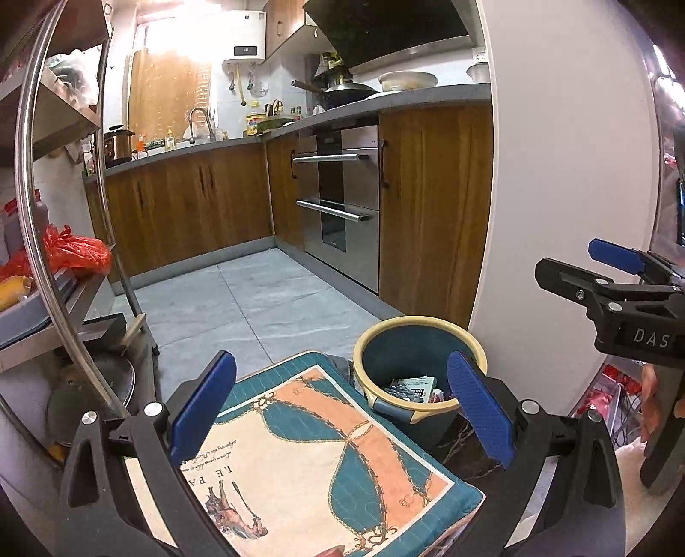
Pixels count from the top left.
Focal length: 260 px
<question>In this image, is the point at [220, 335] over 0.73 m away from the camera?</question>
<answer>yep</answer>
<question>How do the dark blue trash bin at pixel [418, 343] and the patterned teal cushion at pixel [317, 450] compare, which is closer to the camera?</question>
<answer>the patterned teal cushion</answer>
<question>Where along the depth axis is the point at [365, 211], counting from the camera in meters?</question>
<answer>0.896 m</answer>
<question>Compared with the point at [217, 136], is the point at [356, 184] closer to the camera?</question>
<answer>yep</answer>
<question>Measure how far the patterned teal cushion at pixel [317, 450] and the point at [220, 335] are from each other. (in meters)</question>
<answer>0.766 m</answer>
